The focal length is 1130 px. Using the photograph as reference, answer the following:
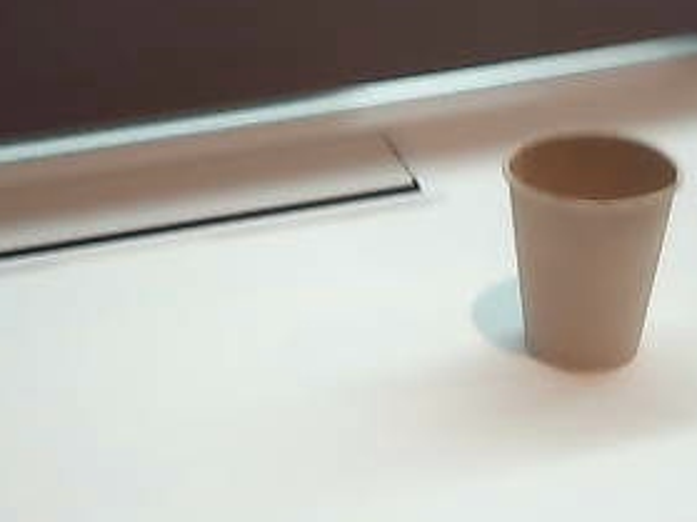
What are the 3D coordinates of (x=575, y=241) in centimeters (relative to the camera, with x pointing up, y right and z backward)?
(0.8, 9.6, -48.0)

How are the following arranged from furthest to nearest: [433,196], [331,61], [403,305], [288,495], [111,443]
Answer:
[331,61]
[433,196]
[403,305]
[111,443]
[288,495]

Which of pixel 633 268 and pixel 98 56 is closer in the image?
pixel 633 268

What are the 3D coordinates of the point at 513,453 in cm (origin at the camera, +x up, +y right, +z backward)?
(-8.1, 6.9, -47.9)

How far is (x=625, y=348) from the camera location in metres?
0.521

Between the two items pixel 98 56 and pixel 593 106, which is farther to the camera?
pixel 593 106

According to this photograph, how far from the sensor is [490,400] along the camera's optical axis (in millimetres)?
510

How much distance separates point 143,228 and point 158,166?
0.083 m

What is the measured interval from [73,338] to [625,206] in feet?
0.921

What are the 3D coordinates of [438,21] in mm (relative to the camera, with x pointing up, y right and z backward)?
(161, 60, -763)

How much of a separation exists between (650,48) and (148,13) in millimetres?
387

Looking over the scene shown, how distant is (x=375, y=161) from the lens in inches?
28.67

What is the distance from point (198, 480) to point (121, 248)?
21.3 cm

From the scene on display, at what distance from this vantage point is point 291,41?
745 mm

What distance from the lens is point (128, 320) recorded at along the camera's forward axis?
1.911ft

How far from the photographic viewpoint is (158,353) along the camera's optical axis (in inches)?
21.89

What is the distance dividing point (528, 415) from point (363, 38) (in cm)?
34.4

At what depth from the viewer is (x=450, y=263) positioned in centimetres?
61.5

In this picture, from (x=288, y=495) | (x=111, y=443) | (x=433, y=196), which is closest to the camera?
(x=288, y=495)

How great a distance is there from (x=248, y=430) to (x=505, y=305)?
15.4cm

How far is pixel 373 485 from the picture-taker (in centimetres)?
46.4

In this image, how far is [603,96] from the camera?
0.797 m
